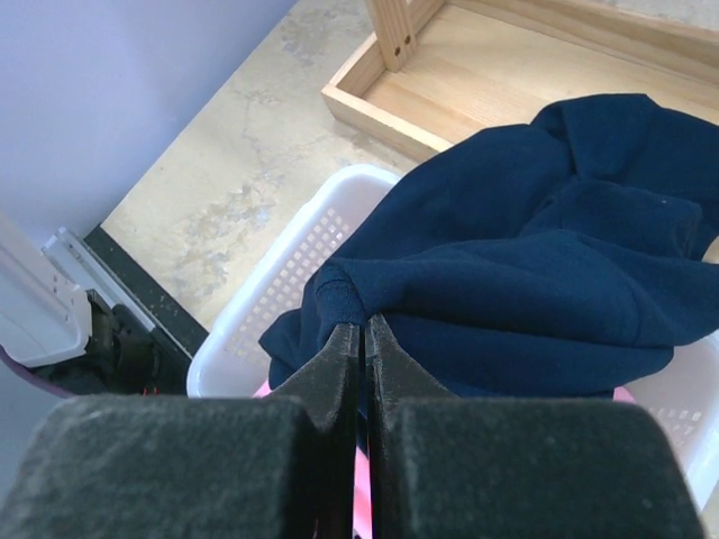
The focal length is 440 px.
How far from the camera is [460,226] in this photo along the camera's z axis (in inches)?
13.77

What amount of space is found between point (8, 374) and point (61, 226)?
8.56 inches

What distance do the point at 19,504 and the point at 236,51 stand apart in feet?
2.618

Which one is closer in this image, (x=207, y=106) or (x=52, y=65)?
(x=52, y=65)

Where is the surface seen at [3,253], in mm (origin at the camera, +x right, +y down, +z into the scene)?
(-241, -15, 289)

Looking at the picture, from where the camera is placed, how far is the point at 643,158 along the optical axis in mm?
364

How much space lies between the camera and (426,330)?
0.158 m

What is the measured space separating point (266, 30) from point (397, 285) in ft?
2.408

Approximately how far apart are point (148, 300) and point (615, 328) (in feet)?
1.781

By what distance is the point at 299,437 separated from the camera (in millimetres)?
37

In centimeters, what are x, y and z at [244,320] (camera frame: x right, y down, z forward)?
(-11.0, 4.1, 39.7)

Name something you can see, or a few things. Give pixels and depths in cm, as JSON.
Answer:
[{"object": "shirt", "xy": [539, 258], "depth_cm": 21.2}]

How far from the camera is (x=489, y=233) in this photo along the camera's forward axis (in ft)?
1.129

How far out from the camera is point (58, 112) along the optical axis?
1.875 ft

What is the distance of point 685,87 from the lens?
0.444 metres

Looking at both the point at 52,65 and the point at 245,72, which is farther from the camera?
the point at 245,72

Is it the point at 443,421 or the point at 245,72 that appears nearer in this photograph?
the point at 443,421

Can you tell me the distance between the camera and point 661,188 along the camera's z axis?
0.351 meters
